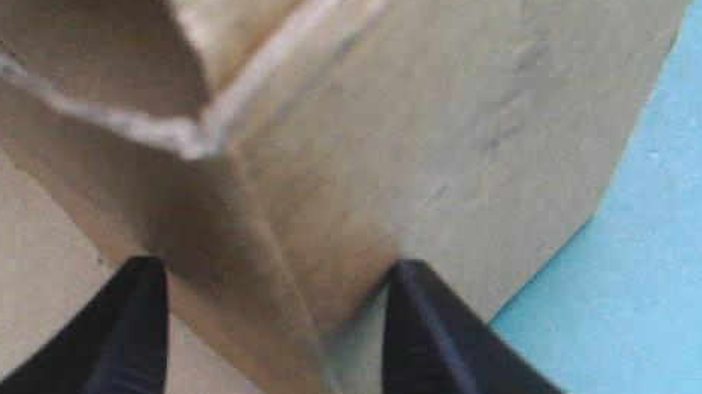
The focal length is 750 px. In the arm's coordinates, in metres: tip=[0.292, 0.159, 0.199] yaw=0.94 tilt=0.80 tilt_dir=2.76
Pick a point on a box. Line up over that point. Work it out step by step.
Box: pixel (482, 59)
Spot straight below the gripper: (276, 311)
Gap right in the image ≈ 0.034 m
Gap up in the image ≈ 0.025 m
Image right, in the arm's axes = (cos(yaw), sin(yaw)) = (cos(0.94), sin(0.94)) = (0.590, 0.808)
Image up, in the arm's axes = (-sin(yaw), cos(yaw)) = (-0.808, 0.590)
Move = gap right · image right + gap up · image up = 0.034 · (0.590, 0.808) + 0.025 · (-0.808, 0.590) = (0.000, 0.042) m
Target = tip + move = (0.292, 0.159) + (0.000, 0.042) = (0.292, 0.201) m
Distance to move = √(0.000² + 0.042²) = 0.042 m
Lined up to begin with (within 0.02 m)? 0.042 ≥ 0.02, so no
